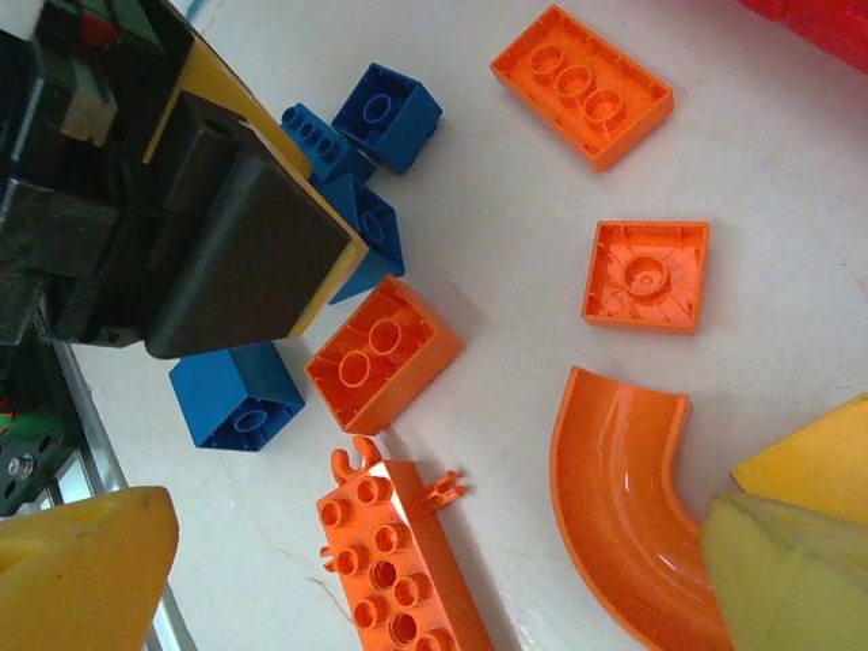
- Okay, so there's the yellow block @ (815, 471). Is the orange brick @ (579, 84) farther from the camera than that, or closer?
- farther
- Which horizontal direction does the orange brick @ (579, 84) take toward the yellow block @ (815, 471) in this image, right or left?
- right
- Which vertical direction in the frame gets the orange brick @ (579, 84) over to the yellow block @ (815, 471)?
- down
